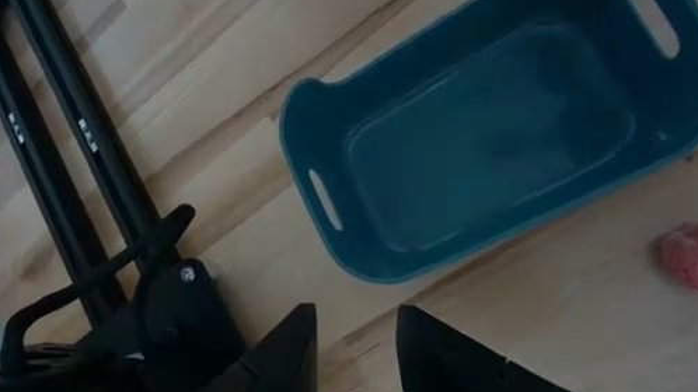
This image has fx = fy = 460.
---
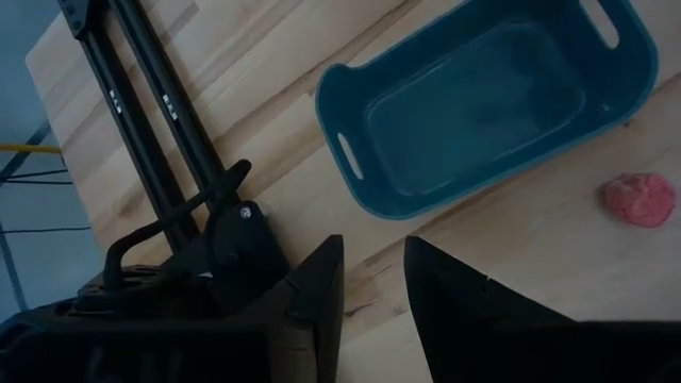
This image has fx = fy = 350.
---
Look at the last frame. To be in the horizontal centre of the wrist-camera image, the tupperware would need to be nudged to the left.
